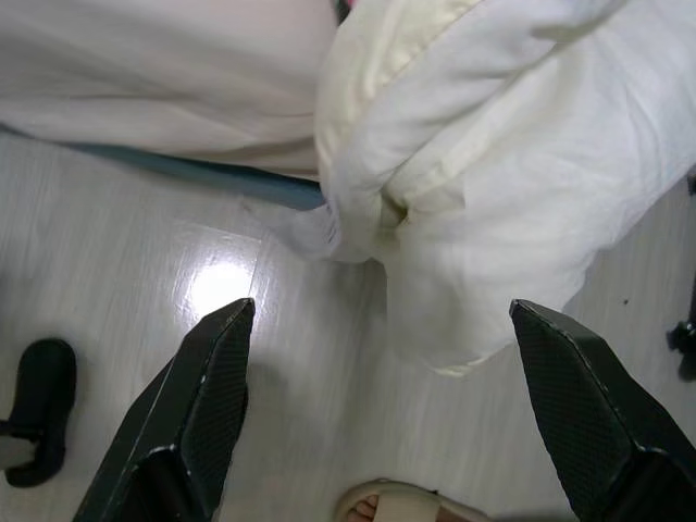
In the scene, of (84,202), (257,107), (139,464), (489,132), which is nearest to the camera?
(139,464)

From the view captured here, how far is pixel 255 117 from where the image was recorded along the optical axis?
267 mm

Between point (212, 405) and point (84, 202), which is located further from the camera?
point (84, 202)

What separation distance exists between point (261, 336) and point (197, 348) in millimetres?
564

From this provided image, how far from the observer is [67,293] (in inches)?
23.81

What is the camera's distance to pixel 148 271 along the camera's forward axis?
0.619 m

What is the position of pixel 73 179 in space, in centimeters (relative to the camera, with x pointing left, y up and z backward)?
(37.3, 10.6, -60.6)

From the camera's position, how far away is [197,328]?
0.309ft

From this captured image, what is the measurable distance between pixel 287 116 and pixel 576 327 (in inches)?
8.26

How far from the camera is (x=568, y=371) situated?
0.087 metres

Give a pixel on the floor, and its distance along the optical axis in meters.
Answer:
(143, 272), 0.618 meters

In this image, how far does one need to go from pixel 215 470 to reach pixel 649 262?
0.865 m

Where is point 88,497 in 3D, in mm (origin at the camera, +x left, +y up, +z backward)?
(36, -34, -62)

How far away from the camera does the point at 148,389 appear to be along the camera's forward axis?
0.255 feet

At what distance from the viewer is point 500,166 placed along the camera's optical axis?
18.2 cm

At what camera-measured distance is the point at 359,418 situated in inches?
25.56

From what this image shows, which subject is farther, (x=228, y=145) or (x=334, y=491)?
(x=334, y=491)
